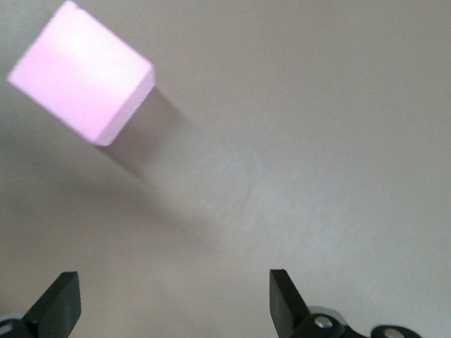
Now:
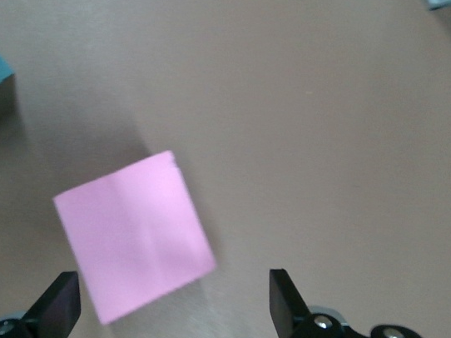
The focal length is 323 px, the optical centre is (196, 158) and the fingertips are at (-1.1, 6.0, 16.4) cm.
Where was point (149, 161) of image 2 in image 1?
[58, 17]
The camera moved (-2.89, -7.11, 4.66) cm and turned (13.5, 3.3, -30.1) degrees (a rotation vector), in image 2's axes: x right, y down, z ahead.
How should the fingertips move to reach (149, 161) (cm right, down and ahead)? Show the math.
Match in image 1: (58, 17)
Lens distortion: small
Corrected for the turn = (58, 17) rotated by (-13.5, -3.3, 30.1) degrees = (115, 46)
Parallax in y = 46 − 161 = -115 px
Pixels from centre = 46 − 158 = -112 px
Depth = (focal length × move down − pixels from centre × move ahead) / parallax = (323 × (-7.11) − (-112) × 4.66) / (-115) = (-2296.53 − (-521.92)) / (-115) = -1774.61 / (-115) = 15.4 cm
Right of the camera = (x − centre x) × depth / focal length = (149 − 196) × 15.4 / 323 = -2.2 cm
Down from the camera = (y − centre y) × depth / focal length = (161 − 158) × 15.4 / 323 = 0.1 cm
From the fingertips = (right, down, depth) − fingertips = (-2.2, 0.1, 15.4) − (-1.1, 6.0, 16.4) = (-1.1, -5.9, -1.0) cm
Between the fingers? no
